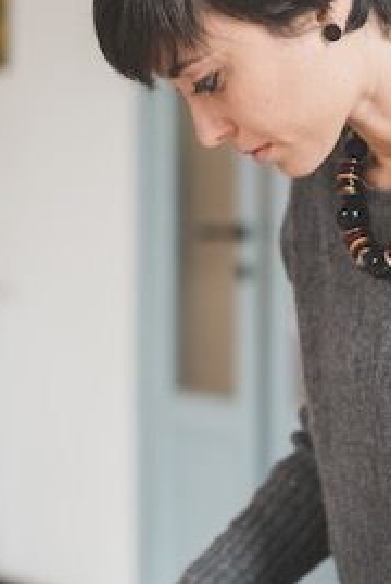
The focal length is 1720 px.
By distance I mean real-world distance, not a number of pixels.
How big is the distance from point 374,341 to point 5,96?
3550 mm

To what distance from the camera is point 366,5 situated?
4.54 ft

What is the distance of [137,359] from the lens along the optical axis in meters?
4.55

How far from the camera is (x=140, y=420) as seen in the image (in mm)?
4554

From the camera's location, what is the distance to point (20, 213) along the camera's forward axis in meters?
4.89

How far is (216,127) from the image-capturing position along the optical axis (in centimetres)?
138

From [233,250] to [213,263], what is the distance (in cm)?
9

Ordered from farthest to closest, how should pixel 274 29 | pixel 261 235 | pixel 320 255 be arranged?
pixel 261 235, pixel 320 255, pixel 274 29

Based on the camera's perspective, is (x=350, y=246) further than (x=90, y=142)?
No

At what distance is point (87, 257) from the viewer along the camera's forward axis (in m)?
4.68

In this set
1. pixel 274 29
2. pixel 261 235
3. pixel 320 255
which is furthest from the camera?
pixel 261 235

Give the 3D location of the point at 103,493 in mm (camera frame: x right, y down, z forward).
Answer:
(-253, 553, 4691)

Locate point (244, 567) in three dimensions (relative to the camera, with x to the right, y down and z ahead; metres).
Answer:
(0.05, 0.26, 1.59)

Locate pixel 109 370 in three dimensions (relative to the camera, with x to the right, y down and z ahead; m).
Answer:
(-0.23, 0.21, 4.63)

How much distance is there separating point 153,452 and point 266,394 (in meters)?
0.46

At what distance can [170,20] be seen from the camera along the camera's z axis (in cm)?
131

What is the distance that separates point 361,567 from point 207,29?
20.3 inches

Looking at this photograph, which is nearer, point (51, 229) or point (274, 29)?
point (274, 29)

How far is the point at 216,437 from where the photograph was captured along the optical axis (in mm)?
4361

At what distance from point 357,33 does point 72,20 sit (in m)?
3.36

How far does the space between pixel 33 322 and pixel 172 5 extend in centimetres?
359

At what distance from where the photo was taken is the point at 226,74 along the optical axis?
133cm

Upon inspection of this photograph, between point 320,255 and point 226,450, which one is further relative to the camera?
point 226,450
